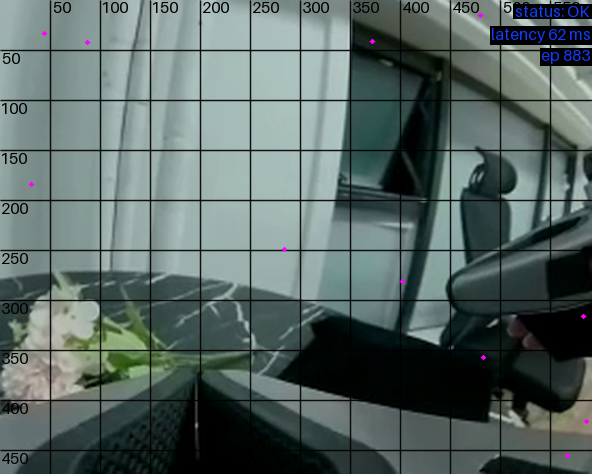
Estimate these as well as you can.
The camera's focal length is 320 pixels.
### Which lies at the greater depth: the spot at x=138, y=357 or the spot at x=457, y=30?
My answer is the spot at x=457, y=30.

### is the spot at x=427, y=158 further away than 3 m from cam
no

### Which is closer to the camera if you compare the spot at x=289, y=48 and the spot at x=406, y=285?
I'd say the spot at x=289, y=48.

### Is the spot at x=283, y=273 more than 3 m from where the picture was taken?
no

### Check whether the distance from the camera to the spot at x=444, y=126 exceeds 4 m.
no

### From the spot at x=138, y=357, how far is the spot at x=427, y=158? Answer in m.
~1.98 m

